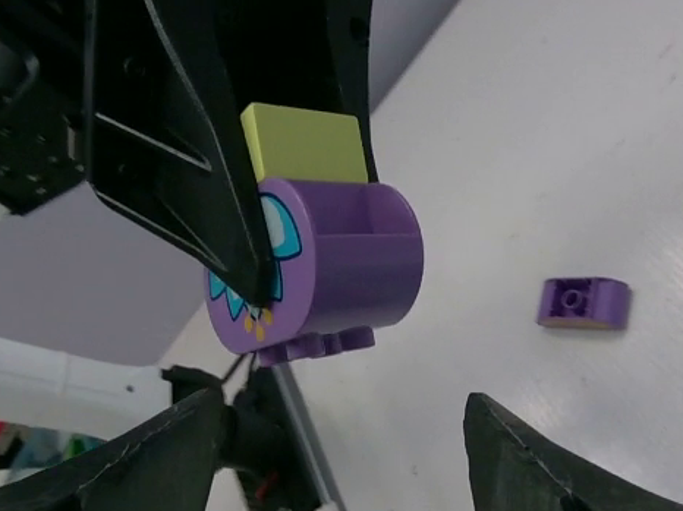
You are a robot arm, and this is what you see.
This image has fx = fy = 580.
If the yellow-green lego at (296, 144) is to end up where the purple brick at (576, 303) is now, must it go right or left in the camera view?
right

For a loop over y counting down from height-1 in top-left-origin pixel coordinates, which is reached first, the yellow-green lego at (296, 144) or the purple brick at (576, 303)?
the purple brick

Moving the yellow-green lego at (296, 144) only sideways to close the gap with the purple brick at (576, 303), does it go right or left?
right

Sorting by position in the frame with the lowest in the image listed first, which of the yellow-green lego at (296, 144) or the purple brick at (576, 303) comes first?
the purple brick

